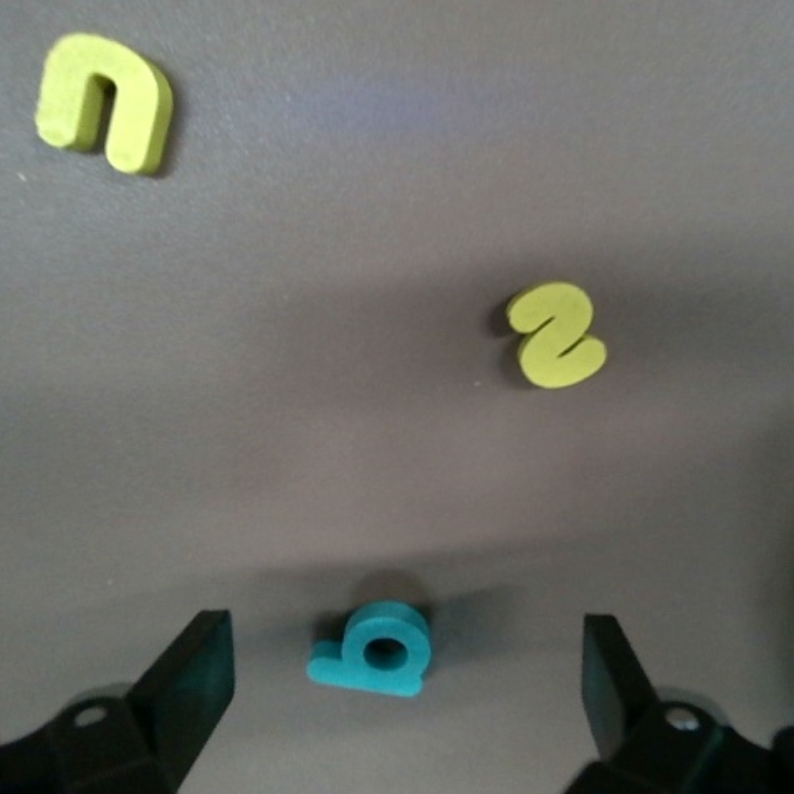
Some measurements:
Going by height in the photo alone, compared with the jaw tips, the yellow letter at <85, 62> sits higher.
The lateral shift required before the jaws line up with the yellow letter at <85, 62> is 0.065 metres to the left.
